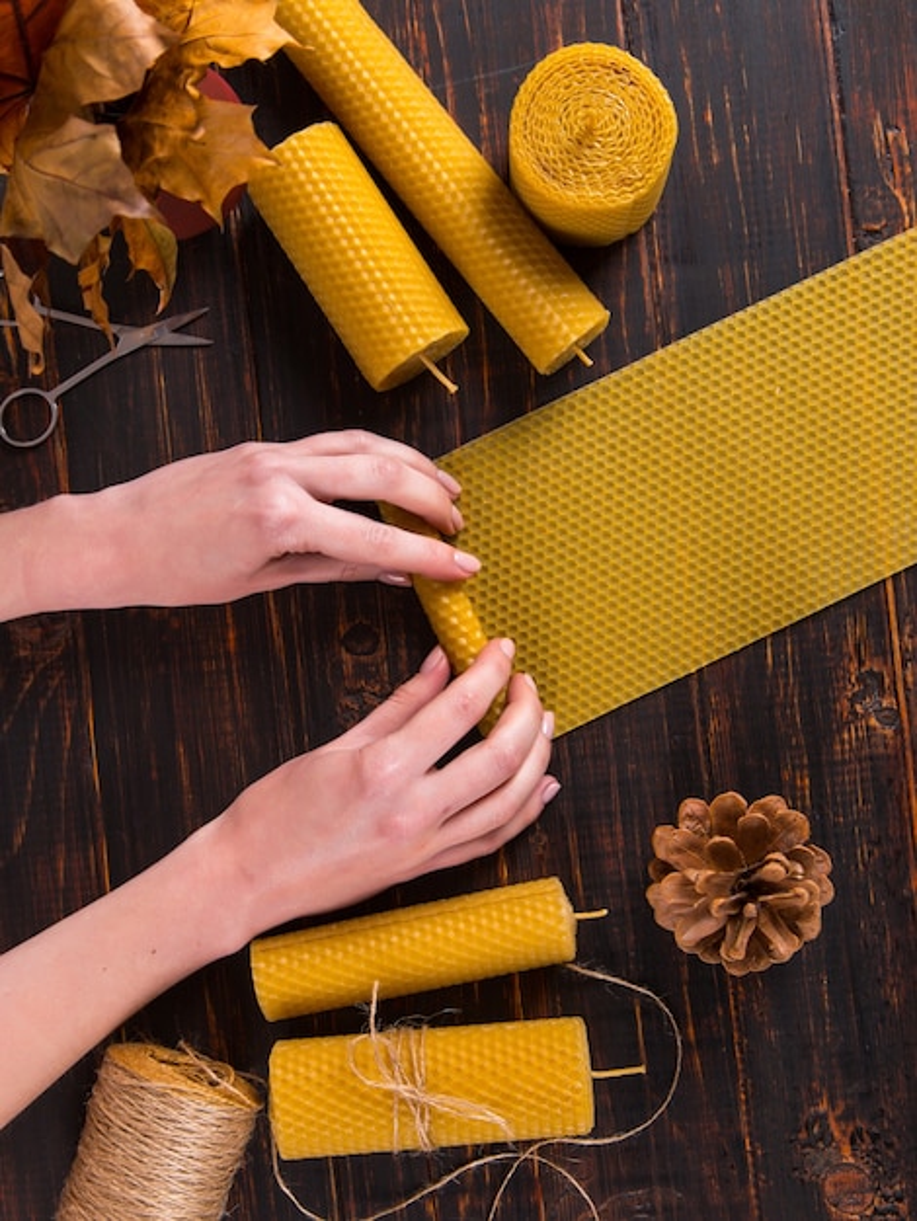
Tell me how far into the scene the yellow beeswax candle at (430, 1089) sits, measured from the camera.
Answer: 78.9 centimeters
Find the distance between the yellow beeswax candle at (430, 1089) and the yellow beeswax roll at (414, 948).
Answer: 5.8 centimeters
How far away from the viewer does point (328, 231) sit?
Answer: 78.4 centimeters
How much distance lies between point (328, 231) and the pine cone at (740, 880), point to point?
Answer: 31.4 centimeters
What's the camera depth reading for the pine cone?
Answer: 77.2 centimeters
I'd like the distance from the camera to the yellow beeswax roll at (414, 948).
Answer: 79.8 centimeters
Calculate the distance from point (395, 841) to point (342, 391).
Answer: 20.5 centimeters
